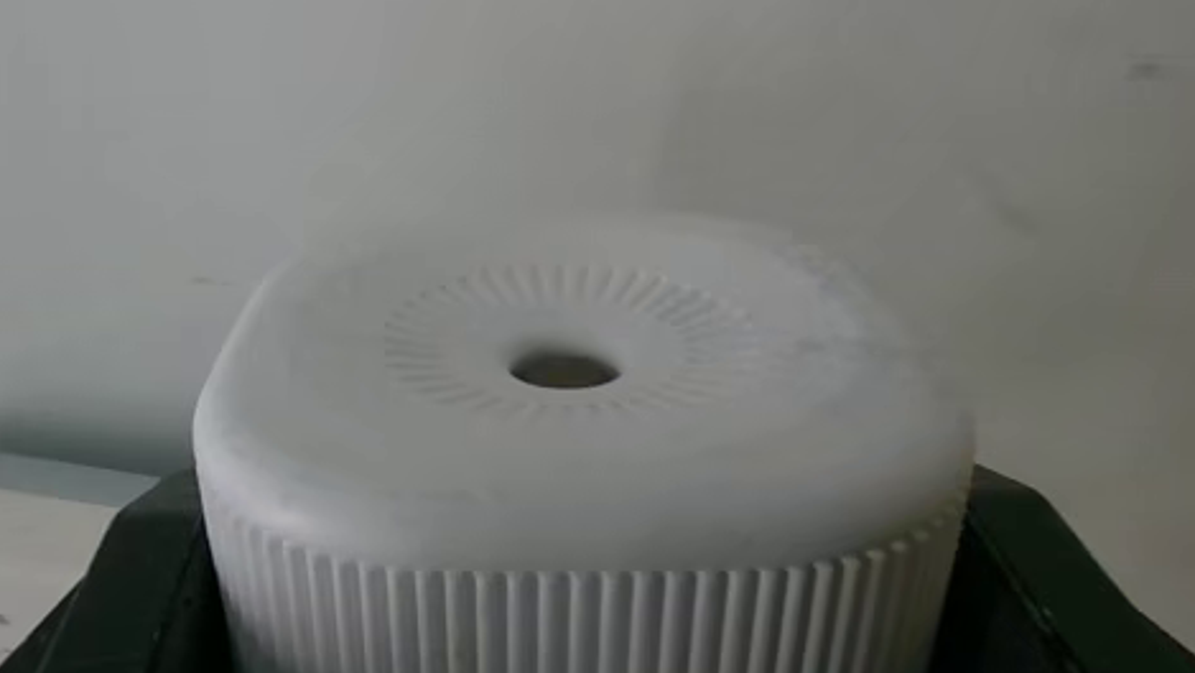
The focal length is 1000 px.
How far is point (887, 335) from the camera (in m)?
0.076
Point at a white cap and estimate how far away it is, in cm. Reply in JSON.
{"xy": [582, 500], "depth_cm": 5.9}
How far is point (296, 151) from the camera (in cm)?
17.4
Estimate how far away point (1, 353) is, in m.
0.223
